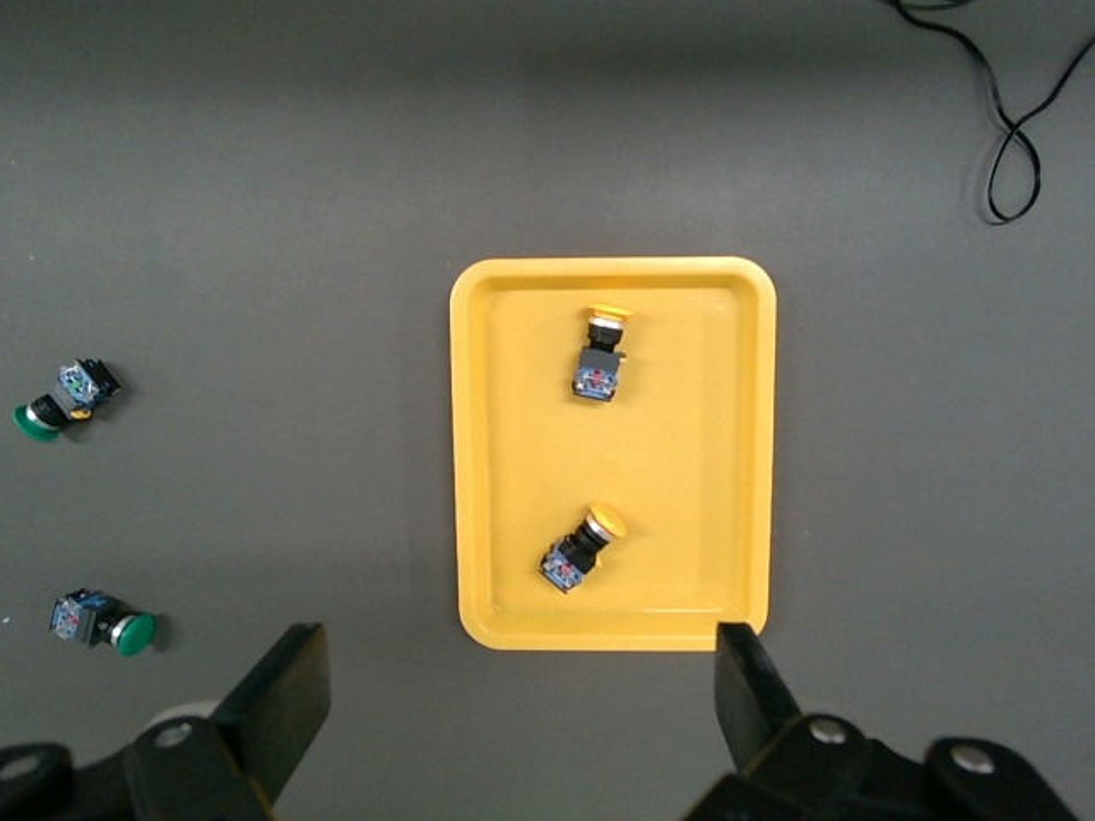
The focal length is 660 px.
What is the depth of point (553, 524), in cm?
58.6
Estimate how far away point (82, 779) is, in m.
0.102
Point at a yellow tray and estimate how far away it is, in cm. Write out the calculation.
Location: (674, 454)
Edges: (612, 259), (612, 649)
Span in the image = 649 - 259 = 390 px
True span: about 33.0 cm
Depth = focal length * true span / span in the image = 660 * 33.0 / 390 = 55.8 cm
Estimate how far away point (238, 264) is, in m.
0.575
